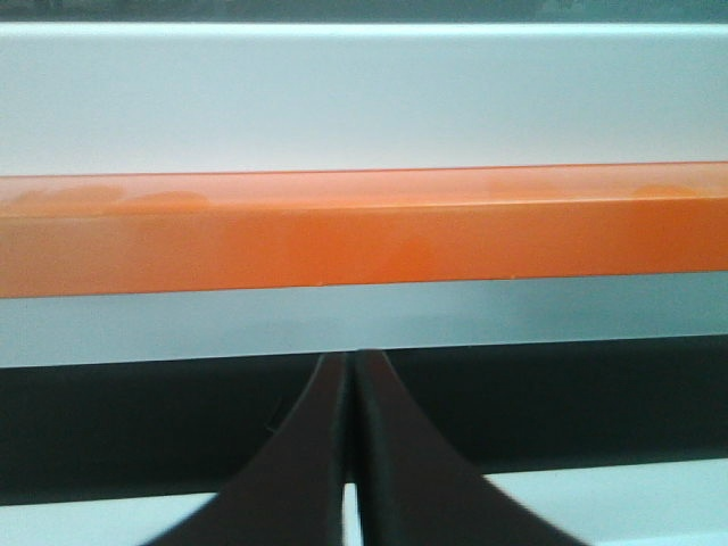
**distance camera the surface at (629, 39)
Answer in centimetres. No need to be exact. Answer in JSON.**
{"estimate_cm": 14}

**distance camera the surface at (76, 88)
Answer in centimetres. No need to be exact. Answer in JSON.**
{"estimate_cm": 14}

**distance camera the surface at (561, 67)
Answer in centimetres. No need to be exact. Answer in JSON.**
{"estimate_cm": 14}

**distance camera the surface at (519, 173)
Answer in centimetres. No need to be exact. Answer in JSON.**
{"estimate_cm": 15}

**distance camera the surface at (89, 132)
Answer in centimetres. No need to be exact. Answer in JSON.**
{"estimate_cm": 14}

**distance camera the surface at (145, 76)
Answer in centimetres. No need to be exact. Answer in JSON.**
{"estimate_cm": 14}

